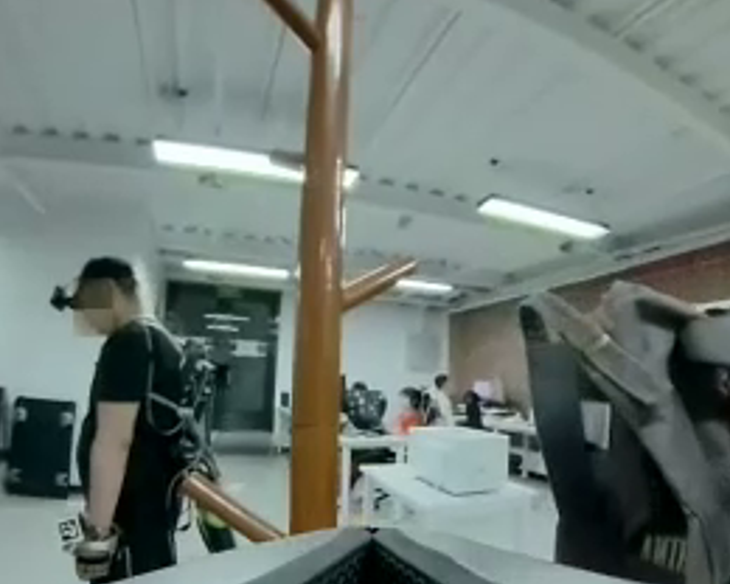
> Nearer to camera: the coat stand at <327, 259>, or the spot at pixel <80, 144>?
The coat stand at <327, 259>.
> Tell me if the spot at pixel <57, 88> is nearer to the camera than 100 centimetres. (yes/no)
No.
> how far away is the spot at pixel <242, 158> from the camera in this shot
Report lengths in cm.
Approximately 230.0 centimetres.
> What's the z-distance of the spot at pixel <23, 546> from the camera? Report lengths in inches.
Approximately 83.2 inches.
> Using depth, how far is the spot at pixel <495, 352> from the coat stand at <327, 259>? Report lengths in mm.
Approximately 5147 millimetres.
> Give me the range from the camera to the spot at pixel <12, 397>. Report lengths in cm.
Approximately 320.8 centimetres.
